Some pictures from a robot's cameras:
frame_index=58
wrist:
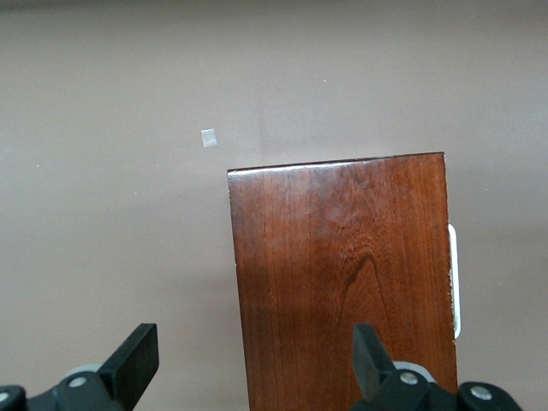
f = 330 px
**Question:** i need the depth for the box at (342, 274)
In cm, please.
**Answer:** 39 cm

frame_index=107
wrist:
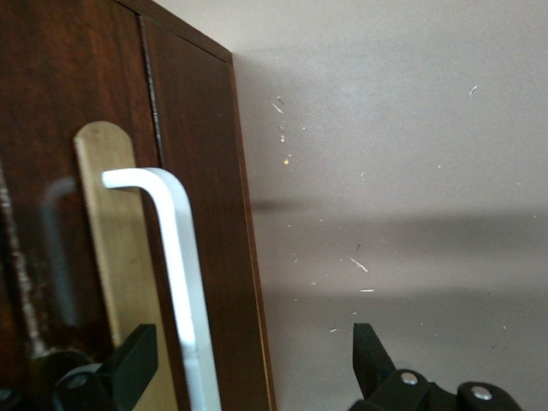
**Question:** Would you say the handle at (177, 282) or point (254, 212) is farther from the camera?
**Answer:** Point (254, 212)

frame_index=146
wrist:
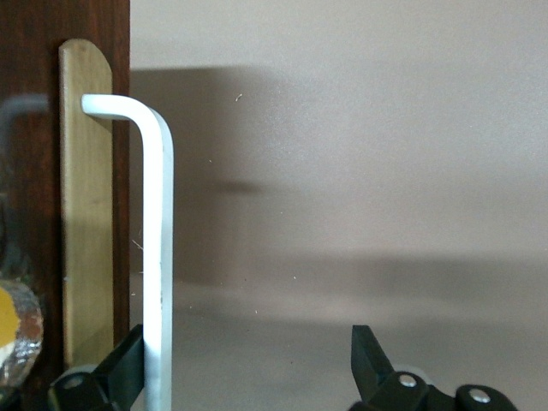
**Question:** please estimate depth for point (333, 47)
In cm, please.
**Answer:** 25 cm

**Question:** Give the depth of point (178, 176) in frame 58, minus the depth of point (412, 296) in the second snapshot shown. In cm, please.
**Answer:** 34 cm

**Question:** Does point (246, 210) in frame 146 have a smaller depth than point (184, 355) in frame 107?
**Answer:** No

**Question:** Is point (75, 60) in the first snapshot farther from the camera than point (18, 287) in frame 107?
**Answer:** Yes

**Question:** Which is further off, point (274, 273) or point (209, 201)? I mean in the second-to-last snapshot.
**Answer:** Point (274, 273)

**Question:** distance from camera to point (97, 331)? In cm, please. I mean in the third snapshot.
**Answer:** 13 cm

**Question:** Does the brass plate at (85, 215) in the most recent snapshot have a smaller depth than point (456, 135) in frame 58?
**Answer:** Yes

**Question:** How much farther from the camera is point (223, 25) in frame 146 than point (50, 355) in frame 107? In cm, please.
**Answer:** 15 cm

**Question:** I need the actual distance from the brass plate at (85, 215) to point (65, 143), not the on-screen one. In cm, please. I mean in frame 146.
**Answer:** 3 cm

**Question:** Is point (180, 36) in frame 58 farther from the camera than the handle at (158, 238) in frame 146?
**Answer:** Yes

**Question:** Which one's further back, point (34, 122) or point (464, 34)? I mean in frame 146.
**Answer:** Point (464, 34)

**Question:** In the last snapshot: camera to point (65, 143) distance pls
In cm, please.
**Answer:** 12 cm

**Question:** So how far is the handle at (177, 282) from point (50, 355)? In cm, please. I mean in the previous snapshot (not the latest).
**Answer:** 5 cm

